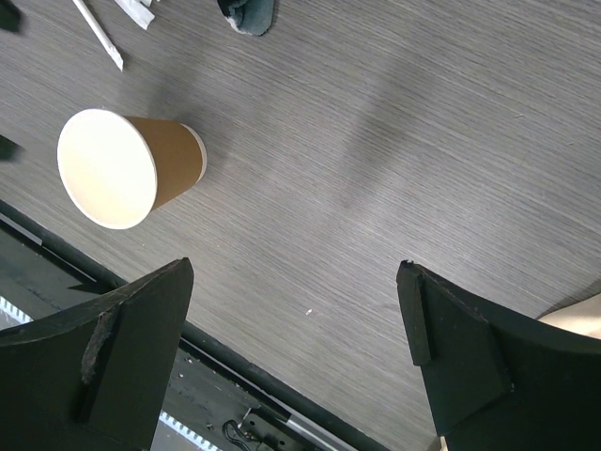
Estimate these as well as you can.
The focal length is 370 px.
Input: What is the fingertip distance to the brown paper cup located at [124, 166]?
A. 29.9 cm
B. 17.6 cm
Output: B.
